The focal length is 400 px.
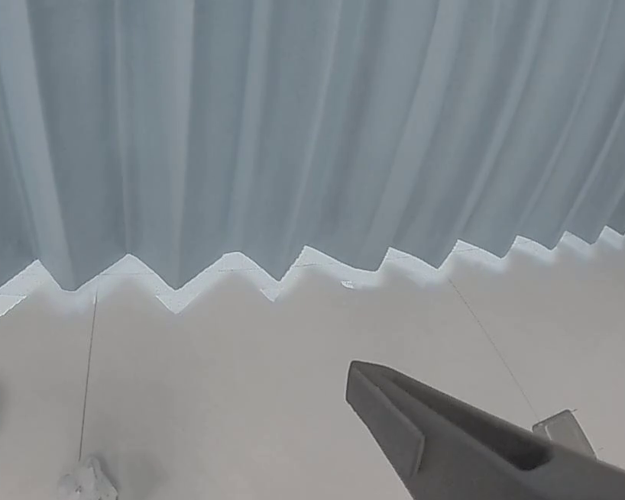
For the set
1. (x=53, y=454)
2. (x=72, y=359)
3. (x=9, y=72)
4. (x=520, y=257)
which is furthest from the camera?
(x=520, y=257)

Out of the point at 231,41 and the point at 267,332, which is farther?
the point at 267,332

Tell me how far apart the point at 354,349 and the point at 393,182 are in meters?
0.296

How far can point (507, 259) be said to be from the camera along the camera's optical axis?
96.6 centimetres

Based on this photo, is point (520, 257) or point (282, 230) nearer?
point (282, 230)

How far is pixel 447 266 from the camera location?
0.915 meters

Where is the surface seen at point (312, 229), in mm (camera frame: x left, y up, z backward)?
(0, 38, -774)

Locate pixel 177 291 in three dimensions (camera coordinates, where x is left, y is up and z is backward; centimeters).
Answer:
(25.0, -8.3, -72.9)

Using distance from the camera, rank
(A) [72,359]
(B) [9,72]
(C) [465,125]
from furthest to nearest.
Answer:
(C) [465,125] → (A) [72,359] → (B) [9,72]

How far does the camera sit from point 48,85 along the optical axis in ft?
1.370

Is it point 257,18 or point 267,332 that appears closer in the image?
point 257,18

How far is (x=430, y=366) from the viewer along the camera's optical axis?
2.343 feet

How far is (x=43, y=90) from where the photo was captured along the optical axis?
1.360 feet

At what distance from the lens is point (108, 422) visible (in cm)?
52.0

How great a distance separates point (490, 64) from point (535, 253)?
0.542m

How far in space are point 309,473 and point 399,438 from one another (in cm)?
52.7

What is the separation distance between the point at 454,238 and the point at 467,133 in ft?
0.784

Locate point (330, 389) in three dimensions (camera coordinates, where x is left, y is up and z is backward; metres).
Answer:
(-0.035, -0.222, -0.649)

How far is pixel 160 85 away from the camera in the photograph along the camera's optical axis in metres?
0.487

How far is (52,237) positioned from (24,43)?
342mm

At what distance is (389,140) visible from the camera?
2.218 ft

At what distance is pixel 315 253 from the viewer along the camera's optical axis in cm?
87.3

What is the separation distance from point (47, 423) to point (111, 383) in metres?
0.117
